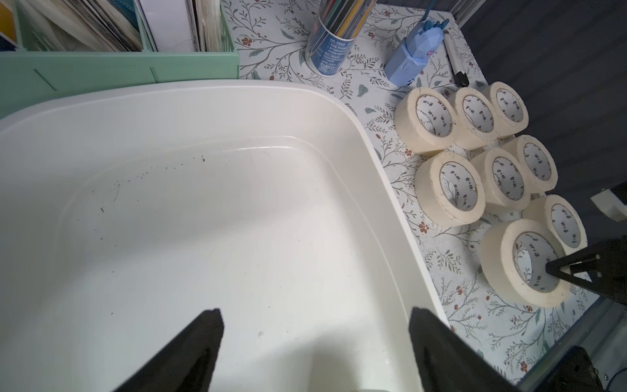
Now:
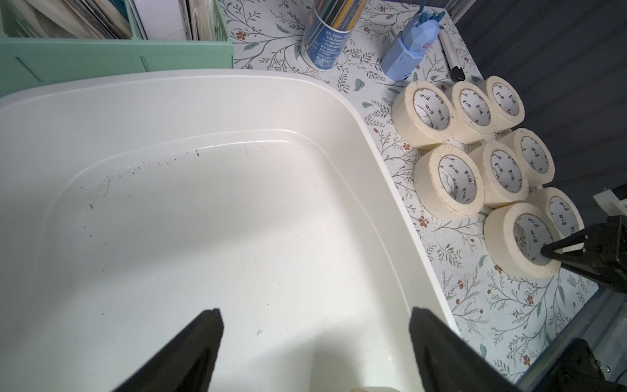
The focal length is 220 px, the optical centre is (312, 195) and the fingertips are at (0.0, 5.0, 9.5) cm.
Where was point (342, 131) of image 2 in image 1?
[343, 137]
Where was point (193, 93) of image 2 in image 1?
[198, 103]
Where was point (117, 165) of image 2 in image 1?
[126, 170]
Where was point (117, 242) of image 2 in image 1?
[125, 244]
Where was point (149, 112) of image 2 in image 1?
[157, 121]
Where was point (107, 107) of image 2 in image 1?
[118, 117]
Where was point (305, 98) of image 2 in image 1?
[307, 106]
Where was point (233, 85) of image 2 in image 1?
[237, 95]
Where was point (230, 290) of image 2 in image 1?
[232, 292]
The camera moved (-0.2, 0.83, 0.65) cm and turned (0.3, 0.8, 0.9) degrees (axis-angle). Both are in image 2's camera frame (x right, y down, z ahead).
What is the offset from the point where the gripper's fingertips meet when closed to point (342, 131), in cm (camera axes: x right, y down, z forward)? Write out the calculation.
In image 1: (343, 137)
Lens distortion: small
With the camera's turn undone = (343, 137) rotated by (-0.3, -0.8, -0.9) degrees = (339, 138)
Shift in y = 138 - 131 = 7 px, too small to triangulate
Estimated depth ≈ 26.5 cm
Right of the camera ≈ 3.5 cm
Down from the camera ≈ -7.3 cm
From the fingertips = (right, down, depth) - fingertips = (3.5, -7.3, 26.5) - (0.0, 5.0, 9.5) = (3.5, -12.3, 17.0) cm
If I closed now, would that point be between the fingertips? no
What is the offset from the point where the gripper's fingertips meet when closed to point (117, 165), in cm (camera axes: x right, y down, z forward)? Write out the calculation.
In image 1: (126, 170)
Lens distortion: small
With the camera's turn undone = (126, 170) rotated by (-0.3, -0.8, -0.9) degrees = (120, 174)
Shift in y = 174 - 165 = 9 px, too small to triangulate
Estimated depth ≈ 22.9 cm
Right of the camera ≈ -20.4 cm
Down from the camera ≈ -3.0 cm
From the fingertips = (right, down, depth) - fingertips = (-20.4, -3.0, 22.9) - (0.0, 5.0, 9.5) = (-20.4, -8.0, 13.4) cm
If I closed now, would that point be between the fingertips? no
